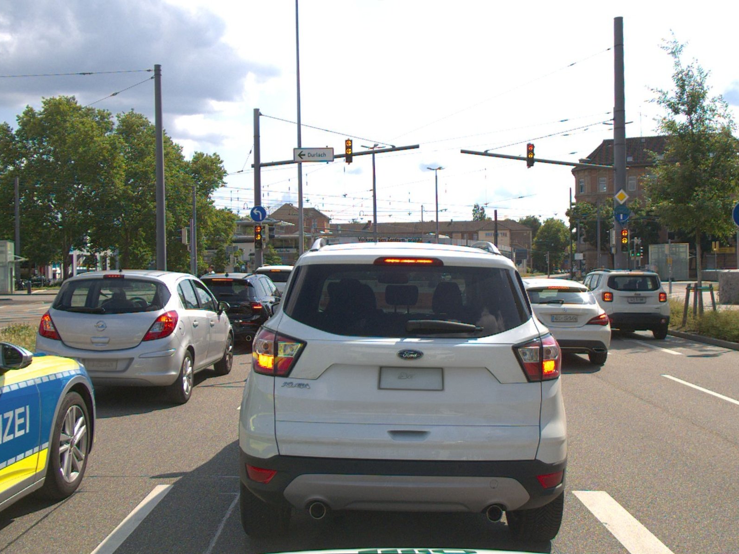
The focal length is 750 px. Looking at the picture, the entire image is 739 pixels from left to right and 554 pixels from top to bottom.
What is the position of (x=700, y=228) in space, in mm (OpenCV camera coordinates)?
(9084, -1267, 20351)

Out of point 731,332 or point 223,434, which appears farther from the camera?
point 731,332

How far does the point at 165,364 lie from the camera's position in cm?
819

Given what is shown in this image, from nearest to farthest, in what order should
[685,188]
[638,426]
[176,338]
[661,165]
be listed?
[638,426] < [176,338] < [685,188] < [661,165]

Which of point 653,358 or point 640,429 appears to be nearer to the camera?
point 640,429

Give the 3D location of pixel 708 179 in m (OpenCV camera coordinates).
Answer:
(9.02, -2.47, 19.75)

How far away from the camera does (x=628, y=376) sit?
1136cm

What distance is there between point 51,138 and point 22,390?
83.5 m

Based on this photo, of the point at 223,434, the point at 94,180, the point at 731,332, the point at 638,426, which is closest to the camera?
the point at 223,434

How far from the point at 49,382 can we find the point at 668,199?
62.3 feet

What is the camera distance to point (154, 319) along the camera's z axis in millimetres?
8242

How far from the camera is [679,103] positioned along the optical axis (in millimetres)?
20146

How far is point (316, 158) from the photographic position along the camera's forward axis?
27.8 m

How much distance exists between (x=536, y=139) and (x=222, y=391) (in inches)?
844

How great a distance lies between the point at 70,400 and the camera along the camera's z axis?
4813 mm

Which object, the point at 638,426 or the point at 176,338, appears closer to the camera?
the point at 638,426

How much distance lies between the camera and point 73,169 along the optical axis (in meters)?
78.2

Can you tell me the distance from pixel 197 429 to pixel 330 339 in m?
4.11

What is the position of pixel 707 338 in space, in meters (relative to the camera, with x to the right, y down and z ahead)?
(8.00, 1.38, 17.59)

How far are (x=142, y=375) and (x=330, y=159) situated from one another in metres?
20.4

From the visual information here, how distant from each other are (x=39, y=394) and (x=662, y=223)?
755 inches

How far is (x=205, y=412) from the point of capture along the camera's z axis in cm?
805

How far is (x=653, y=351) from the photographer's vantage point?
1511 centimetres
